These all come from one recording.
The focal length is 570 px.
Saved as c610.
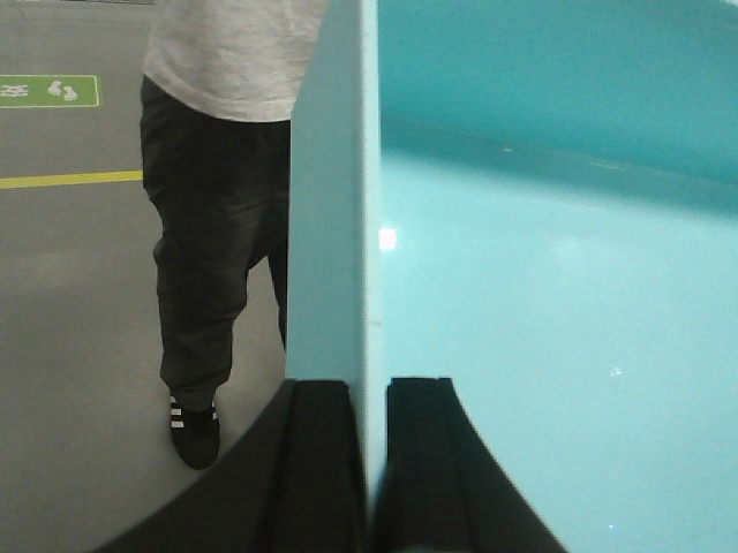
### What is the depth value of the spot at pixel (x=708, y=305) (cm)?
27.0 centimetres

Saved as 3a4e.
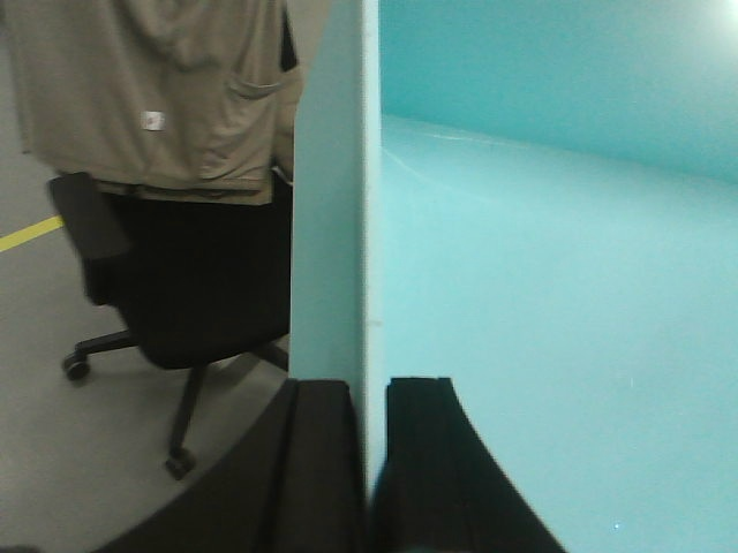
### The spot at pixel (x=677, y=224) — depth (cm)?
27.1 centimetres

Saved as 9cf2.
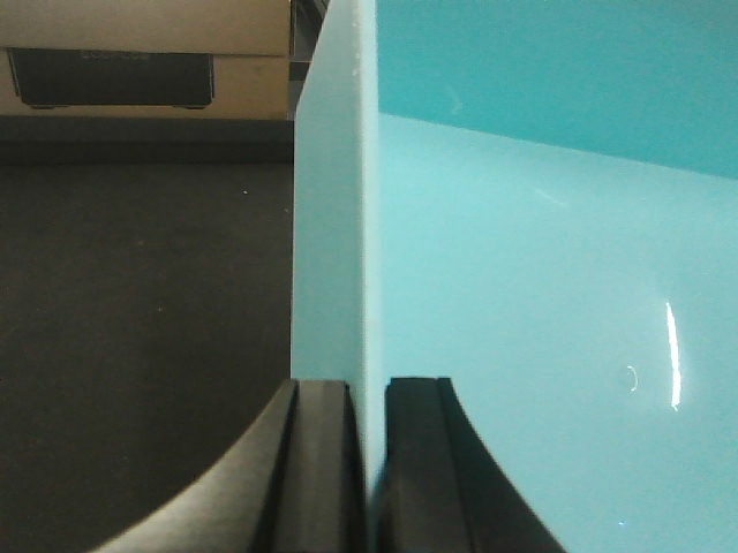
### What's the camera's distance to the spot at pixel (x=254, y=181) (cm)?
81.0 centimetres

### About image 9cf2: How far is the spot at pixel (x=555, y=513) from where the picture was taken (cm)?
21.5 centimetres

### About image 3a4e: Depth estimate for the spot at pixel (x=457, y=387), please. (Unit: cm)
22.6 centimetres

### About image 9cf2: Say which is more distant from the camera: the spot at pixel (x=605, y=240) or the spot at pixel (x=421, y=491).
the spot at pixel (x=605, y=240)

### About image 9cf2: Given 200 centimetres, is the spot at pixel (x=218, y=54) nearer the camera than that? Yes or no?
yes

